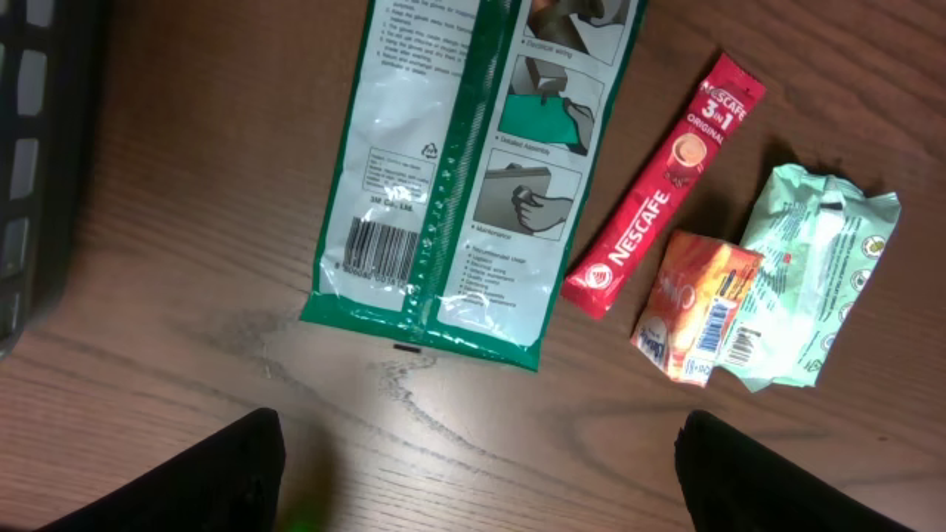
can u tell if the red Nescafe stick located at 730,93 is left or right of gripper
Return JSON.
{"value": "right"}
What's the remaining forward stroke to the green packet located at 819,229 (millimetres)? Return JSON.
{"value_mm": 174}
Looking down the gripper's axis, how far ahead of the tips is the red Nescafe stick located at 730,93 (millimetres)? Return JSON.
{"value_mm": 200}
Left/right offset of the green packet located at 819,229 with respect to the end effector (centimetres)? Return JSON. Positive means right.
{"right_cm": 18.9}
